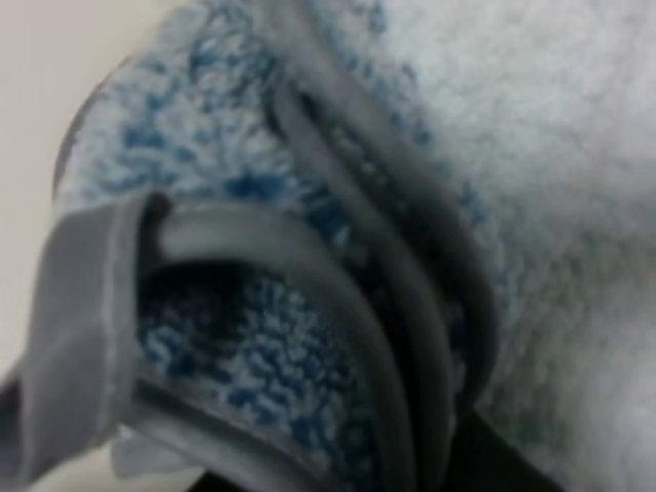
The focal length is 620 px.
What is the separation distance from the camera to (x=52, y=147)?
142mm

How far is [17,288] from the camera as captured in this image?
0.448 feet

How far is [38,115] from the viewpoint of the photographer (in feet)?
0.465

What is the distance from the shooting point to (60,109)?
143 mm

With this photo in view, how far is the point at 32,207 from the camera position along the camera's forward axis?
138 mm

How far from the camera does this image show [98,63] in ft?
0.480

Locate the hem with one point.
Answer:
(338, 278)

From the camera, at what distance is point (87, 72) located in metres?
0.146

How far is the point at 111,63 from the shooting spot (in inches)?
5.79
